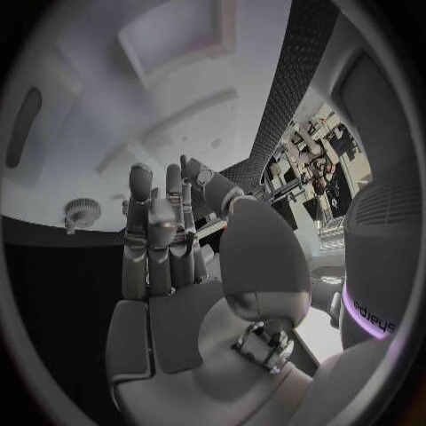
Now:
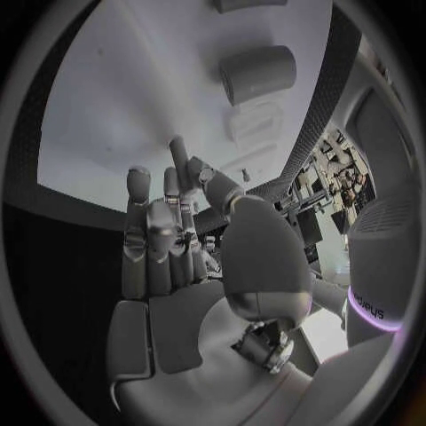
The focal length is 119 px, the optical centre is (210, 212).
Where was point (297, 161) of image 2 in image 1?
[266, 149]
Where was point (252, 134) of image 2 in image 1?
[196, 110]
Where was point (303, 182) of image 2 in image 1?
[275, 172]
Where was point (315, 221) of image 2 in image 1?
[289, 210]
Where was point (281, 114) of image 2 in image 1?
[237, 79]
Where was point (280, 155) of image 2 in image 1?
[244, 140]
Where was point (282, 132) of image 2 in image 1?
[242, 108]
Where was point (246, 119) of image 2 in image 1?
[181, 87]
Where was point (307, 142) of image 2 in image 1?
[277, 124]
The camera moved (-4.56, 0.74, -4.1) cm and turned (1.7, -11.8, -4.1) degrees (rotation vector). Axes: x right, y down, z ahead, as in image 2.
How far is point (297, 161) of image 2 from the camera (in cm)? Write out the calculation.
Match in image 1: (266, 149)
Lens distortion: too large to triangulate
Estimated depth ~ 27.7 cm
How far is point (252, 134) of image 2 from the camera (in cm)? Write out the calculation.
Match in image 1: (196, 110)
Lens distortion: too large to triangulate
Estimated depth ~ 14.8 cm
